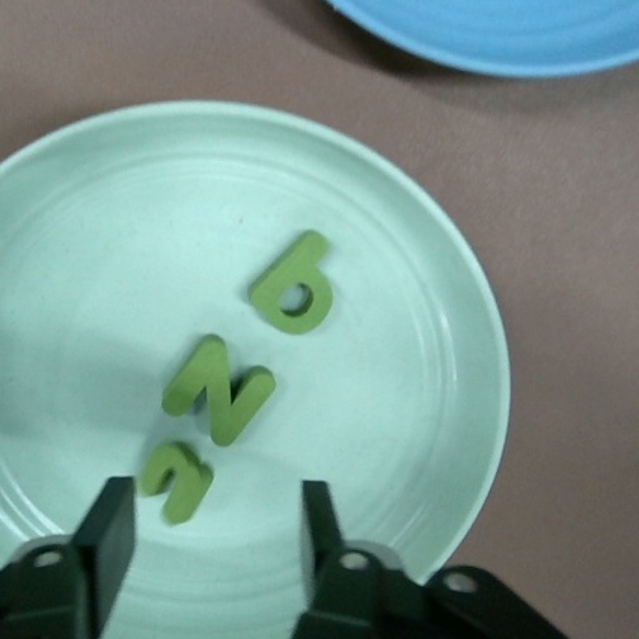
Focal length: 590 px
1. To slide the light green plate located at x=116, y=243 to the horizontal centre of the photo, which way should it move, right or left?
right
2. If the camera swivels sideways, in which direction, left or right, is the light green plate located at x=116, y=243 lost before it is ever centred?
right
